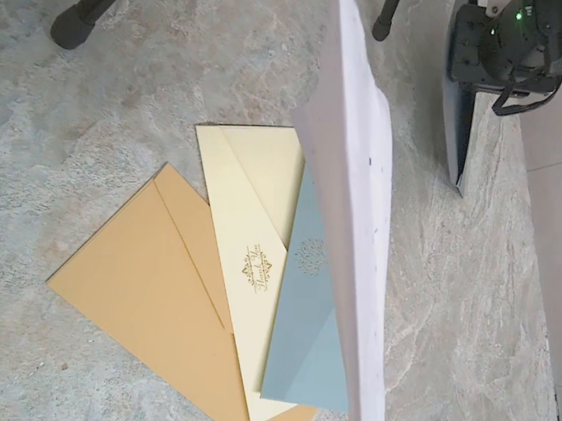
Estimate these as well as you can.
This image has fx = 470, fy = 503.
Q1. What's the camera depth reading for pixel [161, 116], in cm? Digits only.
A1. 36.3

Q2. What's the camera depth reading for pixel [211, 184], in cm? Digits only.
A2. 37.3

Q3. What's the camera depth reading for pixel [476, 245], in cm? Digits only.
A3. 55.6

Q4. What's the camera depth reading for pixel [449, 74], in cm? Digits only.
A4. 46.0

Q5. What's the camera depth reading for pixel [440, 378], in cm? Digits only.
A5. 48.6

